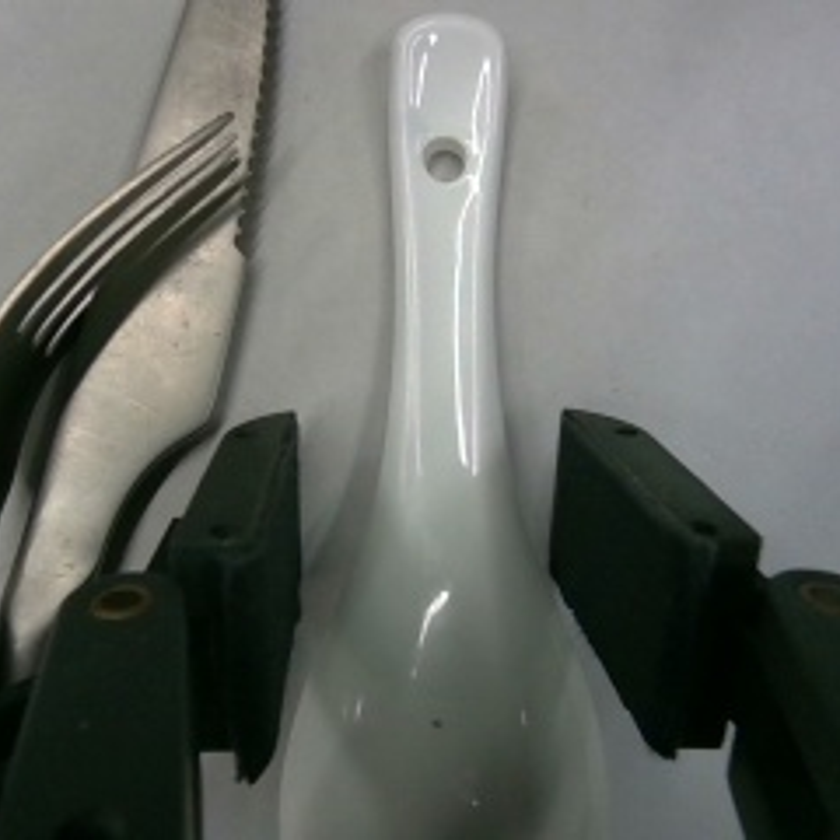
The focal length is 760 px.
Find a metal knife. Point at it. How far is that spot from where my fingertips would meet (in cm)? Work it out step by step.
Where the fingertips would meet: pixel (431, 471), depth ≈ 11.4 cm
Metal knife: pixel (138, 411), depth ≈ 10.9 cm
Forward = object depth − fingertip depth = 10.9 − 11.4 = -0.5 cm
Right of the fingertips ≈ -4.2 cm
Down from the fingertips ≈ -0.9 cm
Straight-line distance = √(forward² + right² + down²) = √((-0.5)² + (-4.2)² + (-0.9)²) = 4.3 cm
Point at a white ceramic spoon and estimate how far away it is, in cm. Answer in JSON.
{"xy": [442, 747], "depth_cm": 8.8}
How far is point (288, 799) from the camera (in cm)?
9.1
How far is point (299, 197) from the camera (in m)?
0.12
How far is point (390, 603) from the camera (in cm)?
9.1
